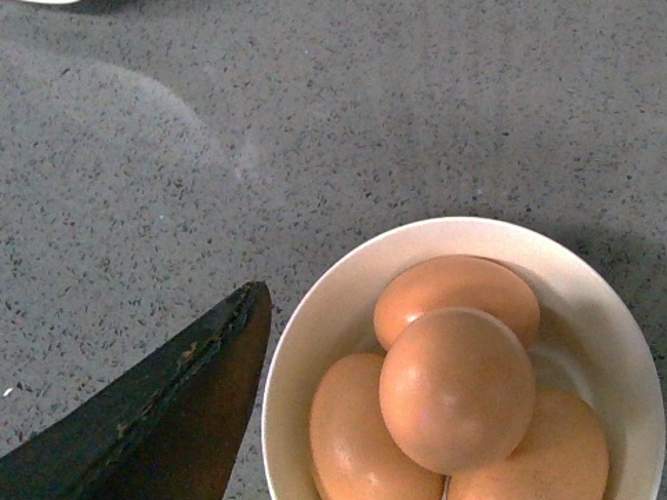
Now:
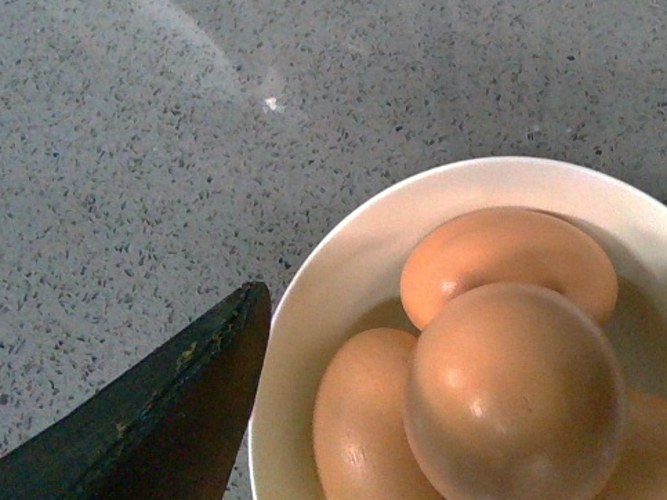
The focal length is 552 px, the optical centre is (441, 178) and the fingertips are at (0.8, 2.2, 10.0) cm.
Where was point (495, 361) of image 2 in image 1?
[442, 358]
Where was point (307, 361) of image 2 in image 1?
[303, 383]
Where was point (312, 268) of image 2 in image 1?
[302, 311]
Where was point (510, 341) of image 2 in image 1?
[452, 344]
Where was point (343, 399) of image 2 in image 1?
[332, 408]
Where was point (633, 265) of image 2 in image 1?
[552, 298]
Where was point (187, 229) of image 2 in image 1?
[191, 284]
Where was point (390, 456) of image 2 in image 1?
[369, 445]
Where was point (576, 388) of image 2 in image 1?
[498, 374]
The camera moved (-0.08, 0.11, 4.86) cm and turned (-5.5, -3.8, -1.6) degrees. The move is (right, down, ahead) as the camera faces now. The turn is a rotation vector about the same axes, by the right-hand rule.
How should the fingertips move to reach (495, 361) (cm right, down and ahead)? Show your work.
Match in image 1: (442, 358)
Lens distortion: small
Corrected for the turn = (442, 358) rotated by (5.5, 3.8, 1.6) degrees = (474, 302)
Disparity in y = 302 - 361 = -59 px
Pixels from centre = 302 - 178 = 124 px
Depth = (focal length × move down - pixels from centre × move ahead) / disparity = (552 × 0.11 - 124 × 4.86) / (-59) = (60.72 - 602.64) / (-59) = -541.92 / (-59) = 9.2 cm
Right of the camera = (x - centre x) × depth / focal length = (495 - 441) × 9.2 / 552 = 0.9 cm
Down from the camera = (y - centre y) × depth / focal length = (361 - 178) × 9.2 / 552 = 3.0 cm
Offset = (right, down, depth) - fingertips = (0.9, 3.0, 9.2) - (0.8, 2.2, 10.0) = (0.1, 0.8, -0.8) cm
If I closed now, would that point be between the fingertips? yes
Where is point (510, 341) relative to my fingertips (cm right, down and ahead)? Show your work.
Match in image 1: (452, 344)
Lens distortion: small
Corrected for the turn = (452, 344) rotated by (5.5, 3.8, 1.6) degrees = (484, 289)
Disparity in y = 289 - 341 = -52 px
Pixels from centre = 289 - 178 = 111 px
Depth = (focal length × move down - pixels from centre × move ahead) / disparity = (552 × 0.11 - 111 × 4.86) / (-52) = (60.72 - 539.46) / (-52) = -478.74 / (-52) = 9.2 cm
Right of the camera = (x - centre x) × depth / focal length = (510 - 441) × 9.2 / 552 = 1.1 cm
Down from the camera = (y - centre y) × depth / focal length = (341 - 178) × 9.2 / 552 = 2.7 cm
Offset = (right, down, depth) - fingertips = (1.1, 2.7, 9.2) - (0.8, 2.2, 10.0) = (0.3, 0.5, -0.8) cm
If I closed now, would that point be between the fingertips? yes
